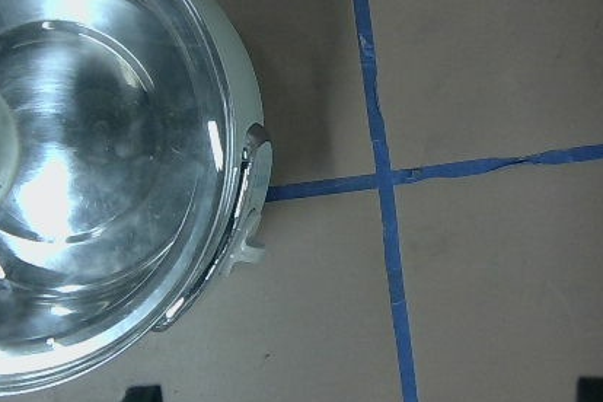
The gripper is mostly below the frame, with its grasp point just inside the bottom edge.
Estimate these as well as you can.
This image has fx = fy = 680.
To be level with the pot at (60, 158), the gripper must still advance 19.9cm.
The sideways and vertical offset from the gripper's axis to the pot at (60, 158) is 14.6cm to the left and 3.3cm up.
